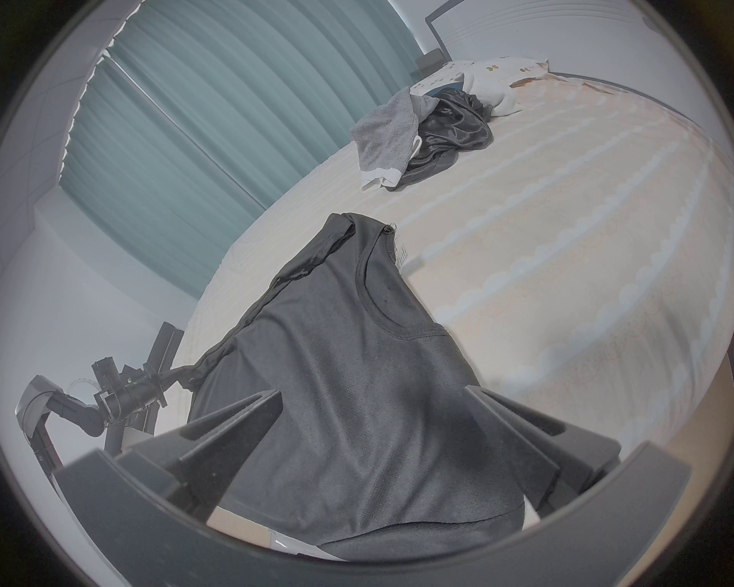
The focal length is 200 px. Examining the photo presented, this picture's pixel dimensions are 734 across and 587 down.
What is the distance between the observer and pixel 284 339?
265mm

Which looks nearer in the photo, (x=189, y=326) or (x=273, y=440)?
(x=273, y=440)

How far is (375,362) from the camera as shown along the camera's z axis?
0.172m

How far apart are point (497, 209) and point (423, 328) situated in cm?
16.4

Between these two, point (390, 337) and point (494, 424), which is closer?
point (494, 424)

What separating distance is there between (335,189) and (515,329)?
0.571 meters

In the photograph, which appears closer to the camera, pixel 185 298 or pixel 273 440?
pixel 273 440

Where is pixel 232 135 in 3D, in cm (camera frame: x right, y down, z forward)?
(-98.6, -116.5, 103.3)

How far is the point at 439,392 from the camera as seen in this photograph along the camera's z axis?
127mm

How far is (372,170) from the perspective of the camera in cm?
37.3

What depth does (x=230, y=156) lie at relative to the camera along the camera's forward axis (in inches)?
45.07

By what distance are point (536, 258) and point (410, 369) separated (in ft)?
0.478

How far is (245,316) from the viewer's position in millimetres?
383

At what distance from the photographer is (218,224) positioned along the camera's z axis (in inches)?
60.11

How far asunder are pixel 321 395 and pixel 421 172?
34.9 centimetres

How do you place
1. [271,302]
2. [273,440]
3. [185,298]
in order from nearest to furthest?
1. [273,440]
2. [271,302]
3. [185,298]

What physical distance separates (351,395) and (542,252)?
0.701 feet

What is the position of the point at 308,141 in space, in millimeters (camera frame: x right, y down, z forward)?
(-423, -1114, 1208)

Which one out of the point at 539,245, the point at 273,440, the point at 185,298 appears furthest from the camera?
the point at 185,298

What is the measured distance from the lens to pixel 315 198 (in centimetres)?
61.6

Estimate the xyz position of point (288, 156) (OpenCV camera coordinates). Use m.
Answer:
(-0.590, -1.036, 1.262)

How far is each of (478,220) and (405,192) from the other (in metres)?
0.160

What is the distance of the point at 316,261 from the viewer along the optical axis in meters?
0.322
